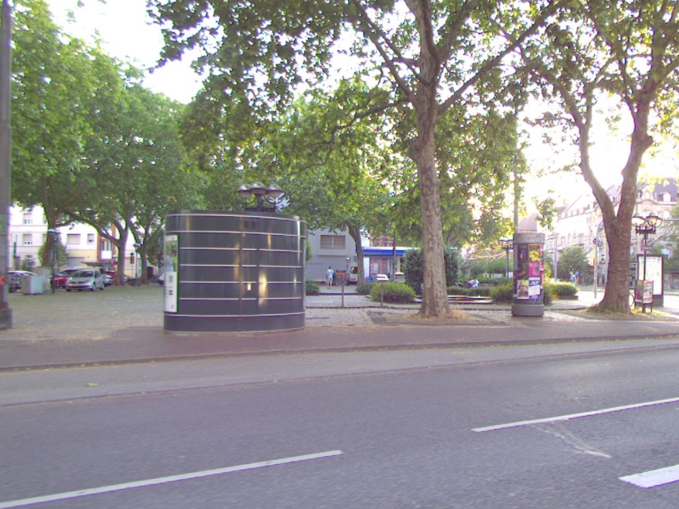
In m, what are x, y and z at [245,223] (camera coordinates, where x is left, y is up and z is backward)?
(2.13, 0.69, -14.03)

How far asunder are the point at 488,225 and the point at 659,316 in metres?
39.6

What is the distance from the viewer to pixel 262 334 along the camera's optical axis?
1382 centimetres

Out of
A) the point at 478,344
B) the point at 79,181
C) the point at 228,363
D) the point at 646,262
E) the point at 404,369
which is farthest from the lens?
the point at 79,181

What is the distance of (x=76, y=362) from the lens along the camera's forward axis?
10.9 meters

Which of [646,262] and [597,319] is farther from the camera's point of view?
[646,262]

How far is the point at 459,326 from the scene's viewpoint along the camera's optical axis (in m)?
15.5

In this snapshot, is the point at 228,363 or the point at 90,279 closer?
the point at 228,363

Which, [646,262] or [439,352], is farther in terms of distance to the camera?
[646,262]

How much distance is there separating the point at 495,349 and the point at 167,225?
7.82 metres

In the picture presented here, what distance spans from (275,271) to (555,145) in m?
17.4

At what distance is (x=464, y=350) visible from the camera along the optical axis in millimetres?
12109

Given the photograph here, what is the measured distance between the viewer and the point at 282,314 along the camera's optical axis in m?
14.6

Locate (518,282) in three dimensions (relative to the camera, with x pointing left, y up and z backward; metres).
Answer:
(-6.14, -0.93, -19.91)

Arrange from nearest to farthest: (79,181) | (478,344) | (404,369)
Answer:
(404,369), (478,344), (79,181)

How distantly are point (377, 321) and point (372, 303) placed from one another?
22.7ft

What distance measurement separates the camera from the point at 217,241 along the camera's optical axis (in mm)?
13847

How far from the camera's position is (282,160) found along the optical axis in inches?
1000

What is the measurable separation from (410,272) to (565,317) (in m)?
20.1

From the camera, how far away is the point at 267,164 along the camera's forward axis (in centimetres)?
2358

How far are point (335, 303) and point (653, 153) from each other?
19.0 metres

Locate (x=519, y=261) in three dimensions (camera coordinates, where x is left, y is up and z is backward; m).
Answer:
(-6.17, -0.24, -19.94)

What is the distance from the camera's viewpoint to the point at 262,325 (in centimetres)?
1416
